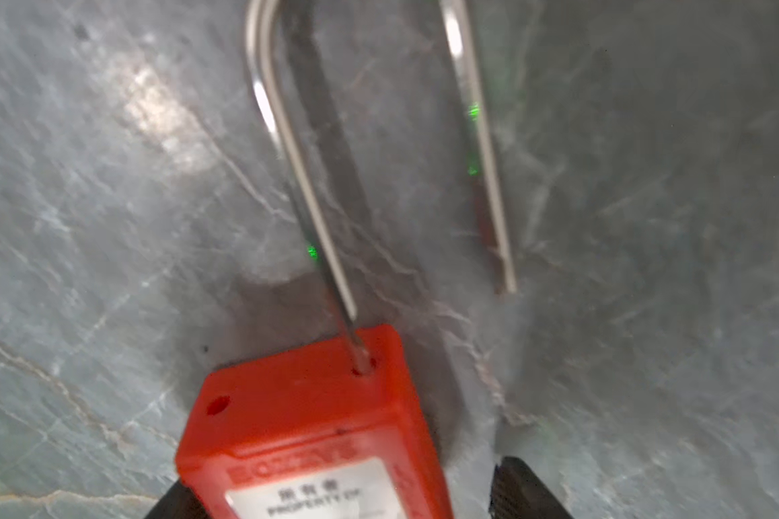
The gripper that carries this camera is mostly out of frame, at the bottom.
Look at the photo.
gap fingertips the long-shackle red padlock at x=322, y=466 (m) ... 0.028
